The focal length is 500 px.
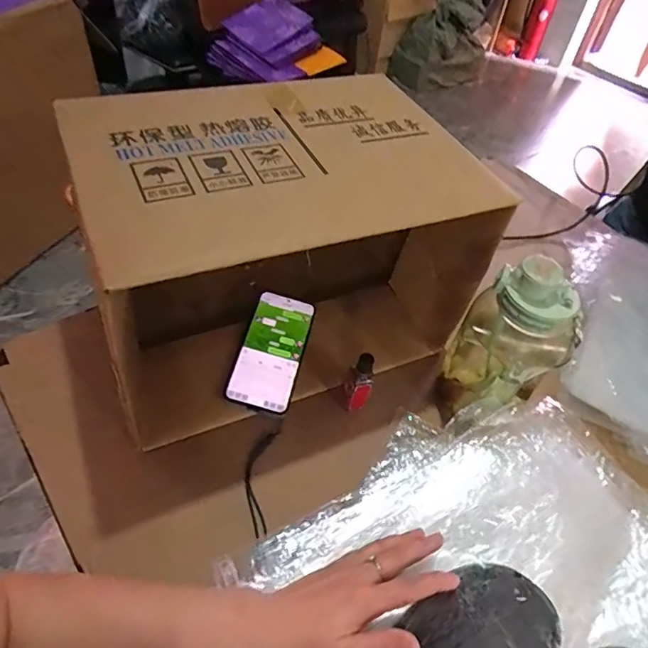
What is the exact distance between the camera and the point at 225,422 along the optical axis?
56.5 cm

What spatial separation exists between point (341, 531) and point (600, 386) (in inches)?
15.77

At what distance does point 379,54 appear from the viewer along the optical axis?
2582 mm

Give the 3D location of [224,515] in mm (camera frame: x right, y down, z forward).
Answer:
(-110, 212, 557)

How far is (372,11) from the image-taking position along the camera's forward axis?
2432 millimetres

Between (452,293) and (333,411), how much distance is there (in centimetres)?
20.7

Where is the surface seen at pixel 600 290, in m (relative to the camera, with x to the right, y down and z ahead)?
(0.417, -0.051, 0.757)

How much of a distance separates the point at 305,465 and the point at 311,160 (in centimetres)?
31.9

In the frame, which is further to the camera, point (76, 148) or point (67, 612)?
point (76, 148)

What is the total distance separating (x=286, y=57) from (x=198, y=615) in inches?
67.56

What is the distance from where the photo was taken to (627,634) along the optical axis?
443 mm

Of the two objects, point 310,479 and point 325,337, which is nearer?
point 310,479

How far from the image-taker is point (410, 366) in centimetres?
64.3

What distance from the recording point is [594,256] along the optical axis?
805mm

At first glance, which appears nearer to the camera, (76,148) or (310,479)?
(310,479)

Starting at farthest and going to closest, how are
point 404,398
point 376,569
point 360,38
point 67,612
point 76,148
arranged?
point 360,38 → point 76,148 → point 404,398 → point 376,569 → point 67,612

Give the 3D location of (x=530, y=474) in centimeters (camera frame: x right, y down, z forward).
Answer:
(21.2, 15.4, 51.6)

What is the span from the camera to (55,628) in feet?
1.182

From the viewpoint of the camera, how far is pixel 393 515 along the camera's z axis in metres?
0.491

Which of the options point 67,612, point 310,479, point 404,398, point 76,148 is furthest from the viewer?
point 76,148

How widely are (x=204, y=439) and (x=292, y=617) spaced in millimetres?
222

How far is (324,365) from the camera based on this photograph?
61.3 cm

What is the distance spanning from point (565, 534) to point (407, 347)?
0.891ft
